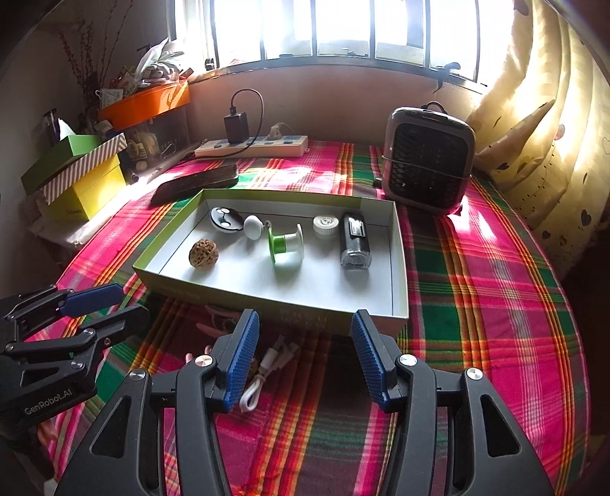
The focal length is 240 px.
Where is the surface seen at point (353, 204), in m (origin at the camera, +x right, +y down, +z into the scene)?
(0.056, -0.057, 0.253)

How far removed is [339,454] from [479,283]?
0.210 metres

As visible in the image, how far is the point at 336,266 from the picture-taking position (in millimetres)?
221

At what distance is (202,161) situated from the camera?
18.48 inches

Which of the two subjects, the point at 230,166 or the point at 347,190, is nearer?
the point at 347,190

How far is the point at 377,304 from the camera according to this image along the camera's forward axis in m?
0.188

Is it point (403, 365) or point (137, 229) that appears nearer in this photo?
point (403, 365)

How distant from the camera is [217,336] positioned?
159mm

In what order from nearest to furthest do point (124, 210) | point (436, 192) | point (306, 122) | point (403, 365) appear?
point (403, 365) → point (436, 192) → point (124, 210) → point (306, 122)

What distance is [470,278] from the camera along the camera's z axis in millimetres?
203

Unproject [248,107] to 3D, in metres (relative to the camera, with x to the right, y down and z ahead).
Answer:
(-0.148, -0.401, 0.532)

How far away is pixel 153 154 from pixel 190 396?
25.19 inches

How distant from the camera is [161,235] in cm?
21.8

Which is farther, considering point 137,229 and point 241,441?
point 137,229

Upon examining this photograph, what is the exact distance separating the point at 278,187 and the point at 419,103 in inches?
16.56

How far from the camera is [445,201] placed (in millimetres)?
254

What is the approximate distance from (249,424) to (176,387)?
0.094 metres

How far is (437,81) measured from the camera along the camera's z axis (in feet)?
1.223

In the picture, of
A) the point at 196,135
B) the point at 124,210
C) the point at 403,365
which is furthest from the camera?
the point at 196,135

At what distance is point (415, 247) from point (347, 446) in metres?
0.206

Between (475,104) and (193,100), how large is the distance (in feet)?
2.557

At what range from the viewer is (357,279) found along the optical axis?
20.9 cm

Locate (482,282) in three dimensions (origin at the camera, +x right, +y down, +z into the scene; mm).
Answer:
(193, 29, 197)
